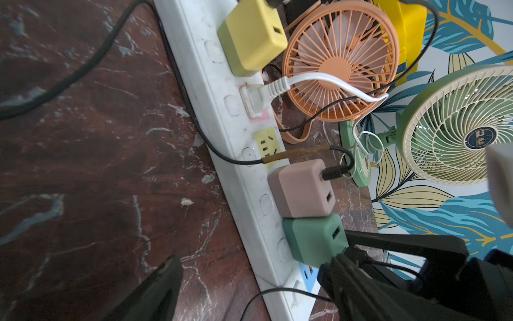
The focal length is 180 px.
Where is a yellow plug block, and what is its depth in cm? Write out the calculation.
Position in the image: (250, 31)
Opposite edges: (222, 46), (281, 24)
Size in pixels = √((281 − 222)² + (46 − 24)²) = 63 px
Real size ≈ 5.0 cm
Distance = focal length × real size ÷ size in pixels = 180 × 5.0 ÷ 63 = 14.3 cm
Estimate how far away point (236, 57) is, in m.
0.15
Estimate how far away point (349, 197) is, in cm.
42.9
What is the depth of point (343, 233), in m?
0.15
